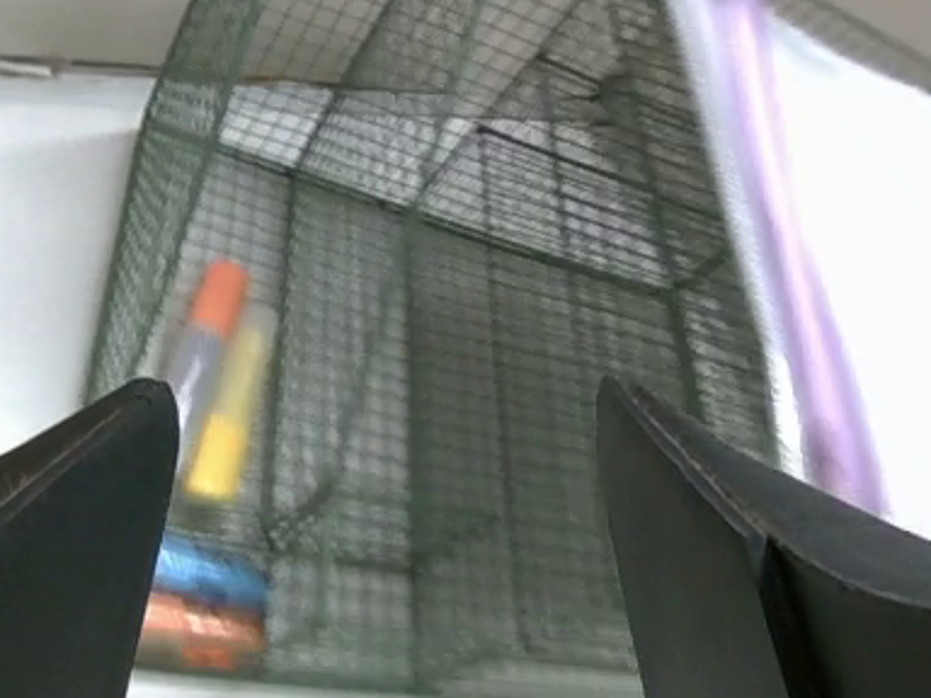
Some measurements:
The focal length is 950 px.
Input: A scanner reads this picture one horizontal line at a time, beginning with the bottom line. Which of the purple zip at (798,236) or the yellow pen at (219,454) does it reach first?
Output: The yellow pen.
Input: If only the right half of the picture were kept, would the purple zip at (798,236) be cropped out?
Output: No.
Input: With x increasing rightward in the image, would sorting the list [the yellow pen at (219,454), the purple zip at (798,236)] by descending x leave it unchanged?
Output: No.
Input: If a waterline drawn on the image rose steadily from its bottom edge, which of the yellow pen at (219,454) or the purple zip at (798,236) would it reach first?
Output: The yellow pen.
